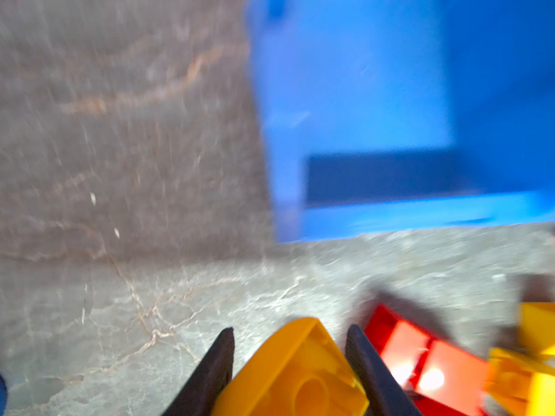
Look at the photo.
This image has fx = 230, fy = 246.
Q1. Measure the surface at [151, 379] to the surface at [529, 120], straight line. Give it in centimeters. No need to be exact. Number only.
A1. 28

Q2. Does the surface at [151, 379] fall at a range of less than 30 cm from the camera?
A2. Yes.

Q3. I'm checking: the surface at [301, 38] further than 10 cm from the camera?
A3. Yes.

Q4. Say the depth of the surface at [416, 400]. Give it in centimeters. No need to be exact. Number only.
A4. 16

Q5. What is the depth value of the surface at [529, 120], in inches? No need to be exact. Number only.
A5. 5

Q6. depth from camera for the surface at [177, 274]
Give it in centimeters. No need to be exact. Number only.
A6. 17

